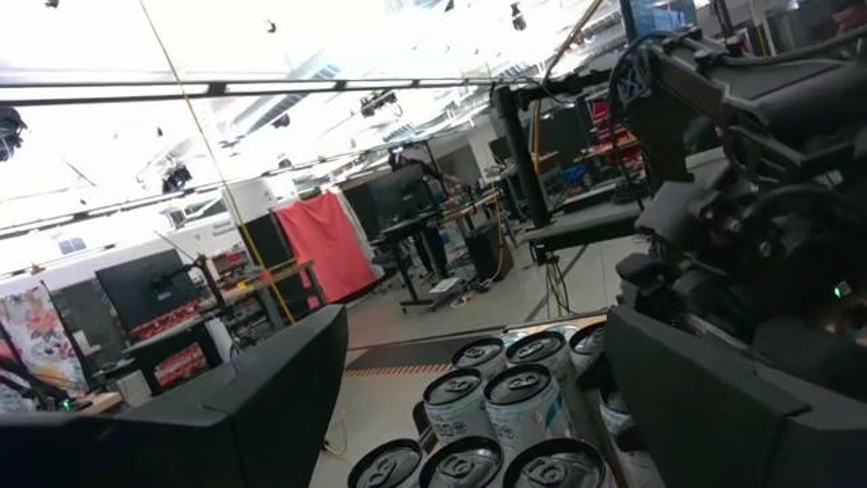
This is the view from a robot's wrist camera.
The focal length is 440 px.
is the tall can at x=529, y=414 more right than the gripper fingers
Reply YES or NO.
YES
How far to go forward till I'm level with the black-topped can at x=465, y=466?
10.2 cm
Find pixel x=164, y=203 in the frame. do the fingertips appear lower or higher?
lower
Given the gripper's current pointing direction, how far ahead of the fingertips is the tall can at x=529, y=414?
14.9 cm
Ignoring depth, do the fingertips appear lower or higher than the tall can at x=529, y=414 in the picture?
higher
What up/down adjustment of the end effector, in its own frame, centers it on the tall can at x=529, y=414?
down: 15.6 cm
